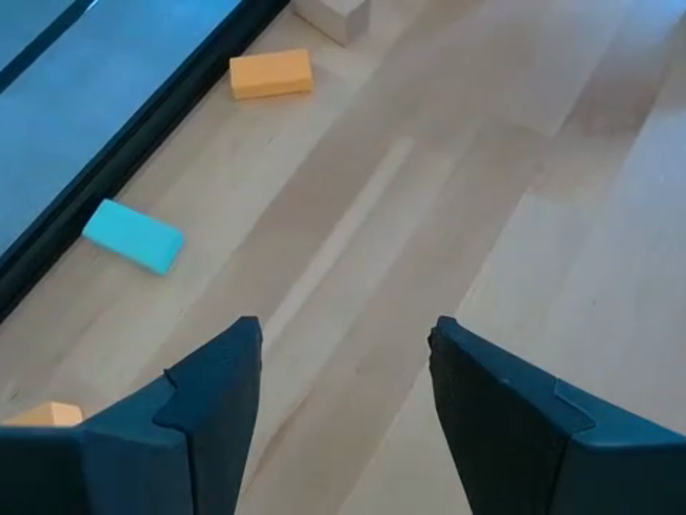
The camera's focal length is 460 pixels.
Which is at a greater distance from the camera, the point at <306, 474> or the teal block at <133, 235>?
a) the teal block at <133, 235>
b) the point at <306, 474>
a) the teal block at <133, 235>
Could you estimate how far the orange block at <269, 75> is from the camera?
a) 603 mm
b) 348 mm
b) 348 mm
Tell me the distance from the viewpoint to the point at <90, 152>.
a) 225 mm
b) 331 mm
b) 331 mm
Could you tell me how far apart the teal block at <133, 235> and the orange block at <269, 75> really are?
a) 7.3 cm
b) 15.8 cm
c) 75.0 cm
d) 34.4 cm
b) 15.8 cm
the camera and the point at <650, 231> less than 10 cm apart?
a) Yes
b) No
b) No
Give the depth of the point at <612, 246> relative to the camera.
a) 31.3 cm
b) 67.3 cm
a) 31.3 cm
